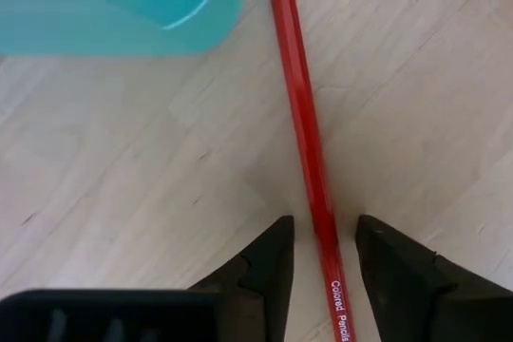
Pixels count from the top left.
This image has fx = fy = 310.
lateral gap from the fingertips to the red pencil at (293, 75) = Left by 0.9 centimetres
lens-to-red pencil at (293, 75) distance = 9.2 centimetres
